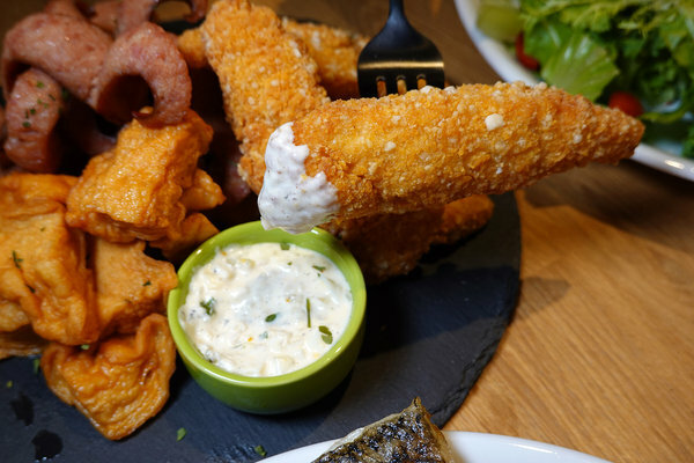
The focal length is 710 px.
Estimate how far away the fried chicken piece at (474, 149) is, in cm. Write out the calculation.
Edge pixels: (258, 197), (643, 124)
True size ≈ 12.7 cm
Size in pixels = √((643 − 258)² + (197 − 124)²) = 392 px
Depth = focal length × true size / size in pixels = 710 × 12.7 / 392 = 23.0 cm
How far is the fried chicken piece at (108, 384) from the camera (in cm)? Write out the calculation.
Edge pixels: (47, 385), (175, 346)
True size ≈ 5.1 cm
Size in pixels = √((175 − 47)² + (385 − 346)²) = 134 px
Depth = focal length × true size / size in pixels = 710 × 5.1 / 134 = 27.0 cm
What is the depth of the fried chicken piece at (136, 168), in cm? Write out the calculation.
Edge pixels: (66, 200), (224, 199)
True size ≈ 6.3 cm
Size in pixels = √((224 − 66)² + (200 − 199)²) = 158 px
Depth = focal length × true size / size in pixels = 710 × 6.3 / 158 = 28.3 cm
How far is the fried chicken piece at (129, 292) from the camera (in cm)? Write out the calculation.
Edge pixels: (133, 243), (132, 332)
True size ≈ 3.6 cm
Size in pixels = √((133 − 132)² + (332 − 243)²) = 89 px
Depth = focal length × true size / size in pixels = 710 × 3.6 / 89 = 28.7 cm
